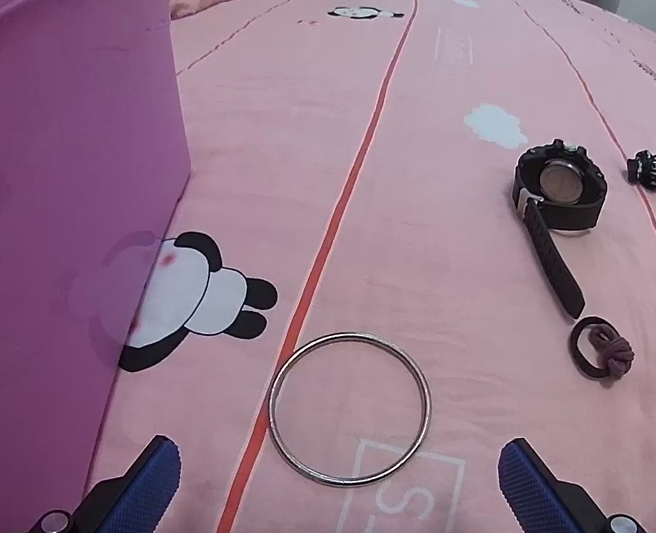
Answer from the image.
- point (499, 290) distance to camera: 0.206 m.
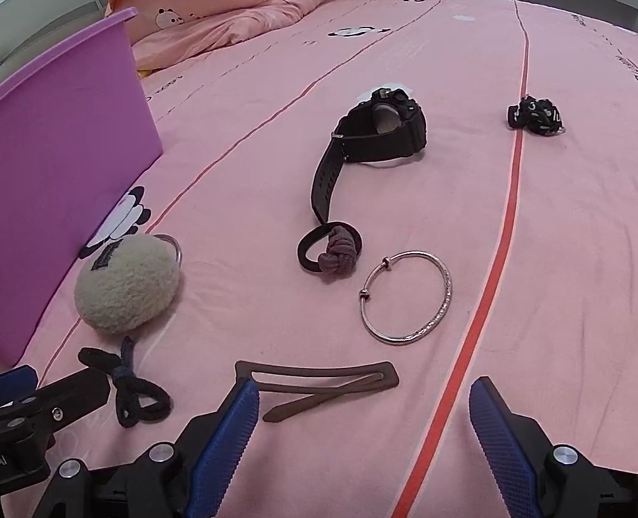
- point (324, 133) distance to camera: 0.301 m.
